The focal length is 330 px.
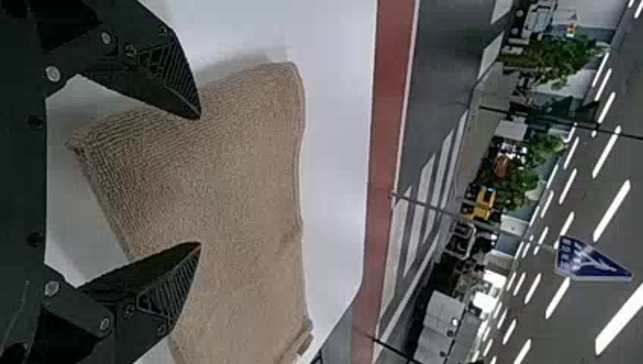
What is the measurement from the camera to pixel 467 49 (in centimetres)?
464.2

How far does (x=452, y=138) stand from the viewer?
5559mm

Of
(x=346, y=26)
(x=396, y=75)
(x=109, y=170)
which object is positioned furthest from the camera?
(x=396, y=75)

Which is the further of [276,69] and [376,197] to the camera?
[376,197]

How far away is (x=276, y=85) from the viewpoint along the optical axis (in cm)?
28.6

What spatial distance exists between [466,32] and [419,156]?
5.885 ft

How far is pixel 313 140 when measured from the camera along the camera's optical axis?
1.245 ft

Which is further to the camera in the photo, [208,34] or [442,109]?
[442,109]

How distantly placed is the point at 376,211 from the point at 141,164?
132.40 inches

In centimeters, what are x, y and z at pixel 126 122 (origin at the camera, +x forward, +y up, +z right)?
(19.4, 3.5, -11.6)

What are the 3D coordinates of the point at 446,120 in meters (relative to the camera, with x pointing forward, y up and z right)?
(4.810, 0.882, 1.834)

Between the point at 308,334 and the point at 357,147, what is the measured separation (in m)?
0.282

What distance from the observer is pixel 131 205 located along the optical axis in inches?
8.28

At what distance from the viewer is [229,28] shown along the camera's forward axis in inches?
9.46

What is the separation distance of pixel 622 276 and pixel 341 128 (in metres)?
3.096

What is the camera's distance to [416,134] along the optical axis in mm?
3740

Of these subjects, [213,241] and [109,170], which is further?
[213,241]

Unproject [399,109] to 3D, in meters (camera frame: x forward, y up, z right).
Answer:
(3.103, 0.668, 0.737)

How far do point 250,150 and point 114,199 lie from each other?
0.116 m

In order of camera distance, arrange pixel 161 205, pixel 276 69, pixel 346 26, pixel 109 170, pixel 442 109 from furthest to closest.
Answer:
1. pixel 442 109
2. pixel 346 26
3. pixel 276 69
4. pixel 161 205
5. pixel 109 170

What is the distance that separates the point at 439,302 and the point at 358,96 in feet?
27.238

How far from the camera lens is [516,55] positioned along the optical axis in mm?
7418

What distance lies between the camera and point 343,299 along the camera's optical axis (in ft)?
2.116
